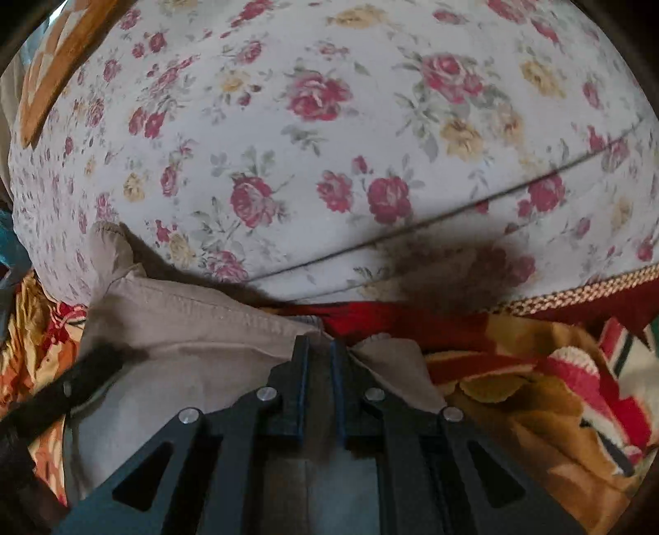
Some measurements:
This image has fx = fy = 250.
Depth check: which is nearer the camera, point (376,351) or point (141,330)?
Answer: Point (376,351) sits closer.
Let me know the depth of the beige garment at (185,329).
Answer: Depth: 12.4 centimetres.
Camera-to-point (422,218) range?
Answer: I'd say 10.1 centimetres.
